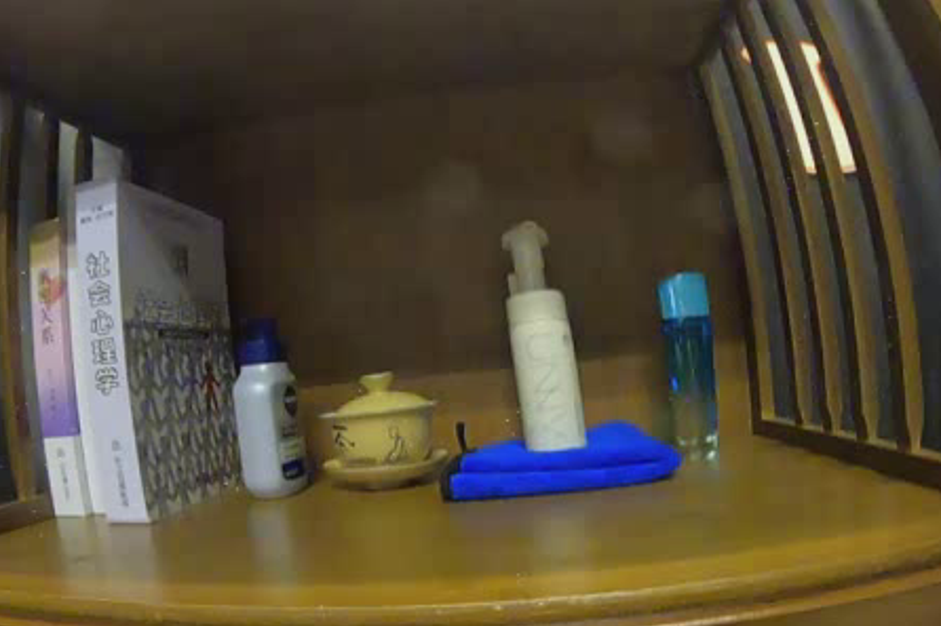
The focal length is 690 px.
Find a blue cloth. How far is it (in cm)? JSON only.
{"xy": [621, 456], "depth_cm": 39.4}
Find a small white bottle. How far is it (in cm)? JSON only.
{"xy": [264, 388], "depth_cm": 46.2}
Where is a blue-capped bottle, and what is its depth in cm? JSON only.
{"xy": [686, 294], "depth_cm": 44.2}
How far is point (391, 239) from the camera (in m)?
0.58
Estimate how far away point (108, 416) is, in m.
0.41
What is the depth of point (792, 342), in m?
0.43
